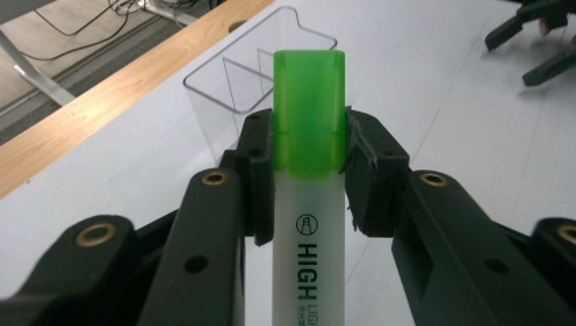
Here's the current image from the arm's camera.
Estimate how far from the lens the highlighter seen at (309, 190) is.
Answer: 10.3 cm.
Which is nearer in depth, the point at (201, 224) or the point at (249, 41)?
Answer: Looks like the point at (201, 224).
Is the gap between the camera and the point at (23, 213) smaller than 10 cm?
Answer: No
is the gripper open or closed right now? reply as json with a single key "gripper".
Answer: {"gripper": "closed"}
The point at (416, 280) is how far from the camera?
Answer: Somewhere near 7.4 cm.
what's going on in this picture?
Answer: a black gripper is holding a highlighter upright over a white tabletop, with a clear container sitting behind it.
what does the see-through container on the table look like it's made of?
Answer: clear plastic
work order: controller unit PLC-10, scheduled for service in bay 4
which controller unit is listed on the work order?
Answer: the controller unit listed is PLC-10.
